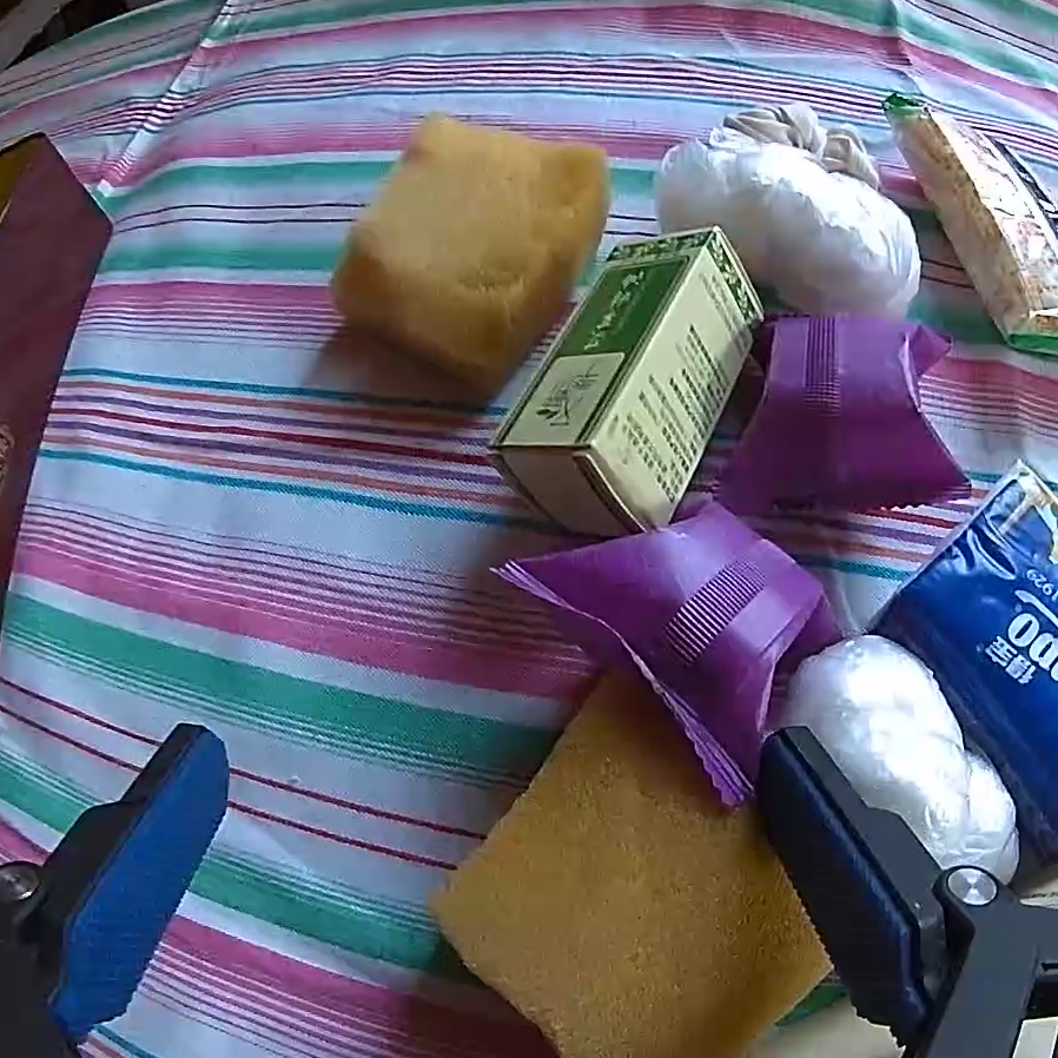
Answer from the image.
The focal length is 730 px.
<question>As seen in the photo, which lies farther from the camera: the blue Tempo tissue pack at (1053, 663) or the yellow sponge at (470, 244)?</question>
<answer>the yellow sponge</answer>
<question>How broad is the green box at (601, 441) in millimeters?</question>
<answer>40 mm</answer>
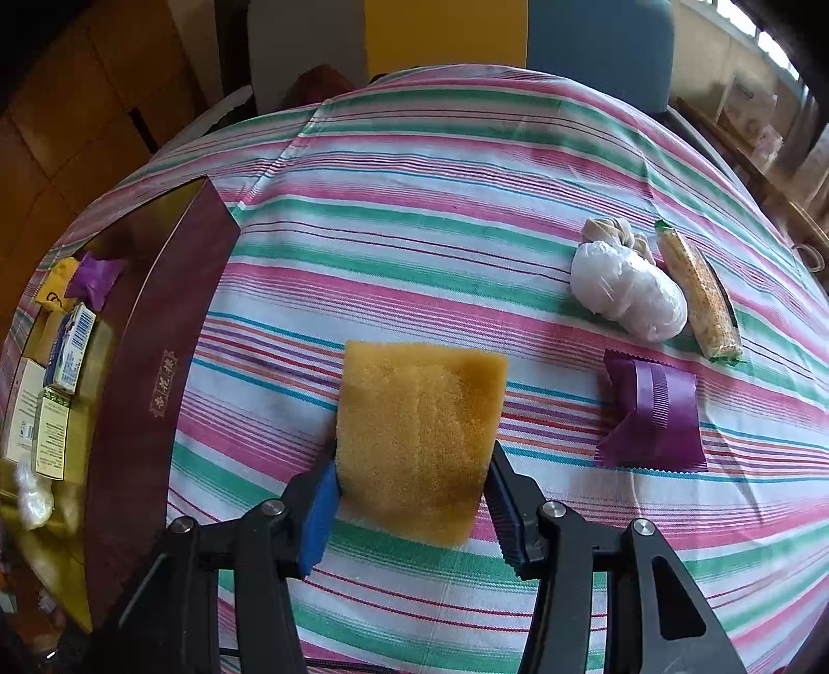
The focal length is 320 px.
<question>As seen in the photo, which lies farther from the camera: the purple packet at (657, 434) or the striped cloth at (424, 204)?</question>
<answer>the striped cloth</answer>
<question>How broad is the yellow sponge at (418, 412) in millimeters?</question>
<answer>53 mm</answer>
